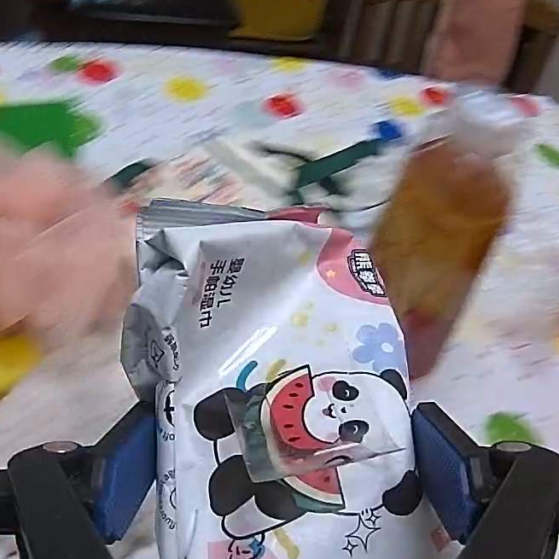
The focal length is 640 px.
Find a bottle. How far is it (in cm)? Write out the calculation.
Position in the image: (442, 223)
Opposite edges: (389, 203), (488, 251)
Apparent span = sqrt((488 - 389)^2 + (251 - 203)^2) = 110 px
Actual span: about 5.6 cm
Distance = focal length * actual span / apparent span = 640 * 5.6 / 110 = 32.6 cm
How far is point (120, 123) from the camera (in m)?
0.532
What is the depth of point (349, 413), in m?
0.128
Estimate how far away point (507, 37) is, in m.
1.108
